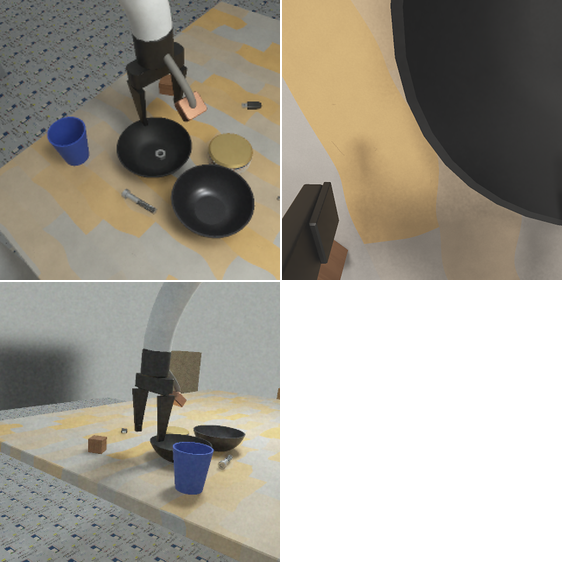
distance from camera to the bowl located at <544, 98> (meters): 0.13
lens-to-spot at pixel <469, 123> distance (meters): 0.12
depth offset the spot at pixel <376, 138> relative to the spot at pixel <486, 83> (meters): 0.04
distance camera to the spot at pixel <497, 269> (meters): 0.21
